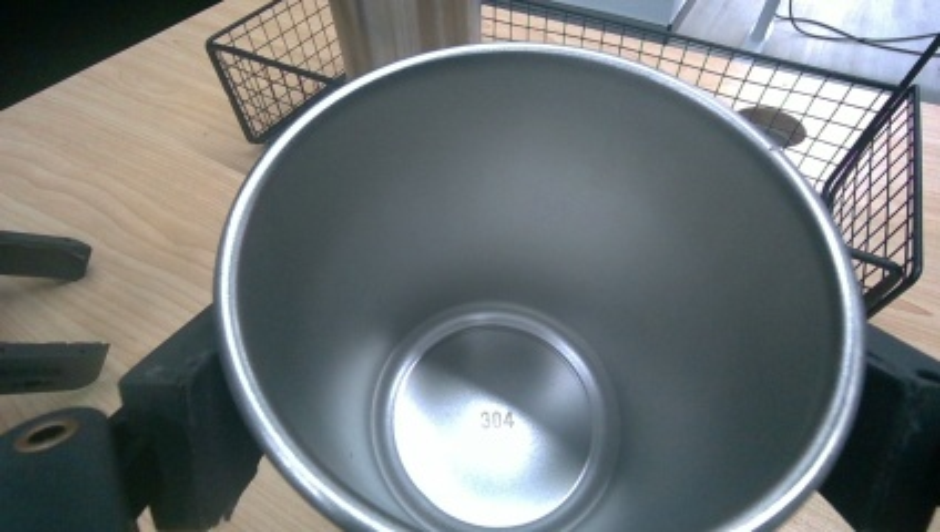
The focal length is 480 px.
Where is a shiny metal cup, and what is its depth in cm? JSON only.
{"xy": [539, 311], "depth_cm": 11.9}
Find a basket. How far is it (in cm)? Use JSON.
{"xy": [284, 45], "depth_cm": 46.0}
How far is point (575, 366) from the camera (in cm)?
11.5
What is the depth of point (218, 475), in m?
0.07
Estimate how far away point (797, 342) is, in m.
0.07
